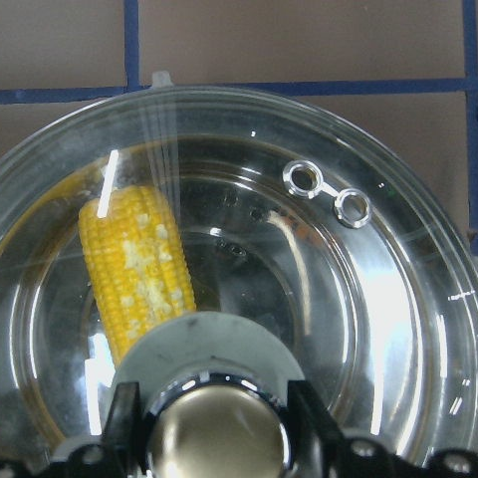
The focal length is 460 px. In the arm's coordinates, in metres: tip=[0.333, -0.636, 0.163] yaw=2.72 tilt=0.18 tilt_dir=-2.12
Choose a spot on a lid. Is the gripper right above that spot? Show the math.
Lid: at (375, 299)
Spot straight below the gripper: (213, 405)
Error right in the image ≈ 0.092 m
Error up in the image ≈ 0.030 m
Image right, in the arm's axes = (cos(yaw), sin(yaw)) = (cos(2.72), sin(2.72)) = (-0.912, 0.409)
Image up, in the arm's axes = (-sin(yaw), cos(yaw)) = (-0.409, -0.912)
Move = error right × image right + error up × image up = 0.092 × (-0.912, 0.409) + 0.030 × (-0.409, -0.912) = (-0.096, 0.010) m
New position = tip + move = (0.333, -0.636) + (-0.096, 0.010) = (0.237, -0.626) m
Distance to move = √((-0.096)² + 0.010²) = 0.097 m
Lined up (within 0.02 m)? 0.097 ≥ 0.02, so no
